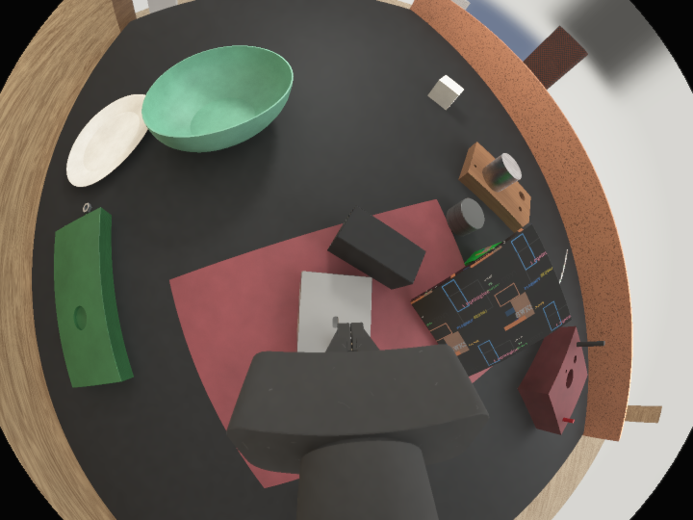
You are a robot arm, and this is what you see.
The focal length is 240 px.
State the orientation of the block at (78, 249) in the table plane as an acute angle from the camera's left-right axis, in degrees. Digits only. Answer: 71
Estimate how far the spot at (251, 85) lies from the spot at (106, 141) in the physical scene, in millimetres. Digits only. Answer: 253
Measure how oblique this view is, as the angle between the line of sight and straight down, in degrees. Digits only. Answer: 20
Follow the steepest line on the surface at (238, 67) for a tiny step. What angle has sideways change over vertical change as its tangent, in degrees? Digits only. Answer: 32
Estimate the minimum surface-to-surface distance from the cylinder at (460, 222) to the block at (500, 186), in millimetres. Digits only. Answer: 54
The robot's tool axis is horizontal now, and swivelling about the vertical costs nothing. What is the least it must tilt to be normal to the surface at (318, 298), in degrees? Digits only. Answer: 90
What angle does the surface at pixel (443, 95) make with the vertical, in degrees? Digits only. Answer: 0
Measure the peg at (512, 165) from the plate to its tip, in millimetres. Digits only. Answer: 48
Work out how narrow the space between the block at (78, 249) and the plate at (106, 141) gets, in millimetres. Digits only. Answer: 53
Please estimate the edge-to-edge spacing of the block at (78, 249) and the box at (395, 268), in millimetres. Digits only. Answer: 262
